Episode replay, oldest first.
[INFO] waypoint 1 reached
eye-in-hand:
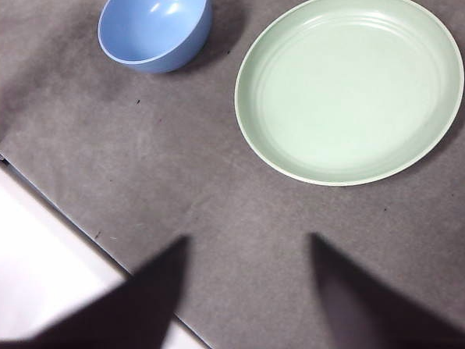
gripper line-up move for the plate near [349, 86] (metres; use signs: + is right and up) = [0.099, 0.016]
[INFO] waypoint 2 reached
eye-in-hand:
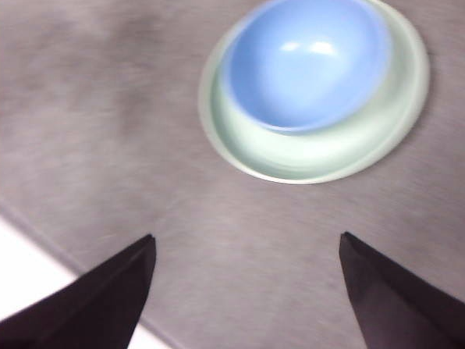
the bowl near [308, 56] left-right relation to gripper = right
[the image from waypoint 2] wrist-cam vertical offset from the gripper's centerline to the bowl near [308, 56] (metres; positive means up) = 0.041
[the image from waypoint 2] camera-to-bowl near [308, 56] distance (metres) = 0.364
